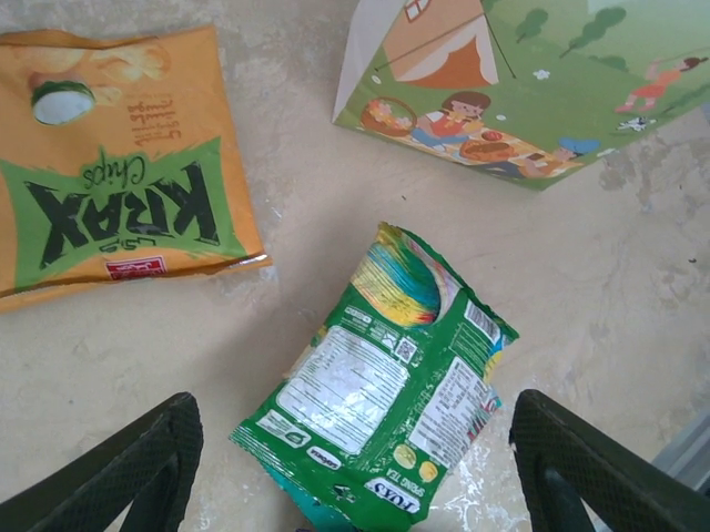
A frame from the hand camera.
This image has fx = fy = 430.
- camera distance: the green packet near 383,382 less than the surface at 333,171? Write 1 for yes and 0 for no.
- 1
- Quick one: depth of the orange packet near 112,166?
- 25.6cm.
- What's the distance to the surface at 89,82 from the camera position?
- 25.2cm.
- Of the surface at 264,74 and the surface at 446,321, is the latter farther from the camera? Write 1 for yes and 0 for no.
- 0
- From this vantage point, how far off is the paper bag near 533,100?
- 27.0cm.
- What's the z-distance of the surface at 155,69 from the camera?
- 26.4cm.
